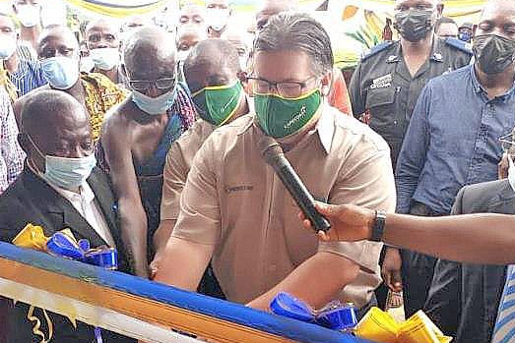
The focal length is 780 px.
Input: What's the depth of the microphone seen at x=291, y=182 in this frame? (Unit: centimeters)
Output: roughly 154.7 cm
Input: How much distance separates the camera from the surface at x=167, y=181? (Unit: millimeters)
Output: roughly 1912 mm
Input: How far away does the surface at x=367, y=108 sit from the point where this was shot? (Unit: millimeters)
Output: roughly 2070 mm
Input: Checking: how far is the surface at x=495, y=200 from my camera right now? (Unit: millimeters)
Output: roughly 1606 mm
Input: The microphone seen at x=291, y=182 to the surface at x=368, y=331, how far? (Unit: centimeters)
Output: roughly 35.4 cm
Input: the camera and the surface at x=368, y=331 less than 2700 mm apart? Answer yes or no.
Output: yes
